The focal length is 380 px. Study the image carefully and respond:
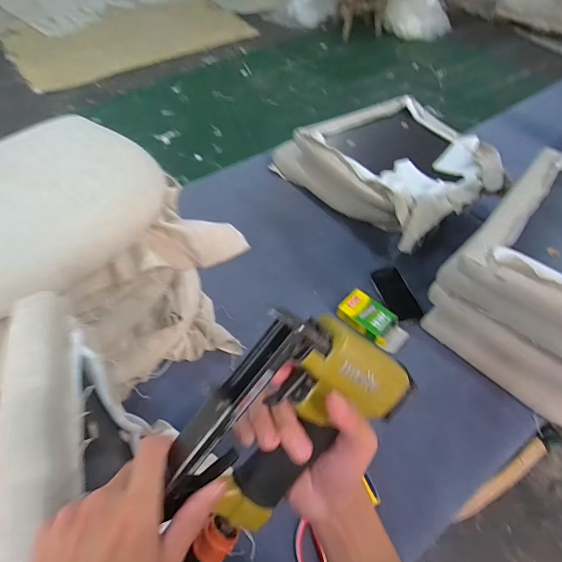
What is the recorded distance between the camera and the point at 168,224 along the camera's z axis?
60.3 cm

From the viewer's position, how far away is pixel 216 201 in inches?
45.37

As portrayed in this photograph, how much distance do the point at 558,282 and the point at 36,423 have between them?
2.409 feet

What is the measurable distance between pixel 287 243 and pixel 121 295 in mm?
521

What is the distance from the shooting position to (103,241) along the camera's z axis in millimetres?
531

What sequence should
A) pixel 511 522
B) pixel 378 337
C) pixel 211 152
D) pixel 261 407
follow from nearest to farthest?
1. pixel 261 407
2. pixel 378 337
3. pixel 511 522
4. pixel 211 152

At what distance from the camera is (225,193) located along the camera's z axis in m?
1.18

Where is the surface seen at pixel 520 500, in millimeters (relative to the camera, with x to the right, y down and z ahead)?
(818, 750, 1310)

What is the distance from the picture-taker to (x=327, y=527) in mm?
304

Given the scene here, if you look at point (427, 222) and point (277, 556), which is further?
point (427, 222)

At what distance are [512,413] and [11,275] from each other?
90.7 cm

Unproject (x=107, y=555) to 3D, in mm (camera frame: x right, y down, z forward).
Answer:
(-94, 149, 209)

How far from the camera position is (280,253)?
1.01 m

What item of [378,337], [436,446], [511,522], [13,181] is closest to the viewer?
[13,181]

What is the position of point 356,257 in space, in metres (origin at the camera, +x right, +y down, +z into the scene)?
(0.195, -0.061, 0.997)

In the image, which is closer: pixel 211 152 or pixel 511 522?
pixel 511 522

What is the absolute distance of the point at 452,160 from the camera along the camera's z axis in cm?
107.9

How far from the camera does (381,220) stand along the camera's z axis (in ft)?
3.58

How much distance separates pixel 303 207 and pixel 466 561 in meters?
1.21

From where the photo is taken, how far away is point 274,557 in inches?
24.42

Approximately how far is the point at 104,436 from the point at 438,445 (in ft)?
2.01

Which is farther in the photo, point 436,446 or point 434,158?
point 434,158

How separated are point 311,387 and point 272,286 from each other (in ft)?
2.33
